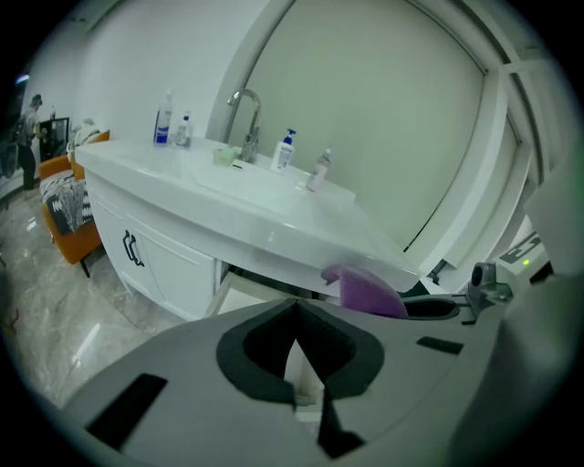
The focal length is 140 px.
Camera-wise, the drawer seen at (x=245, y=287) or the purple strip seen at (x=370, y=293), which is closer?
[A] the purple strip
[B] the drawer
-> A
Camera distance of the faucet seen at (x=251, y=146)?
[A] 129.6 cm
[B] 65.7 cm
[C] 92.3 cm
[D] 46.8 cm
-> D
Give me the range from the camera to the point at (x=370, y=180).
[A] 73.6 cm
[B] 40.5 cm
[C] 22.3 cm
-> A
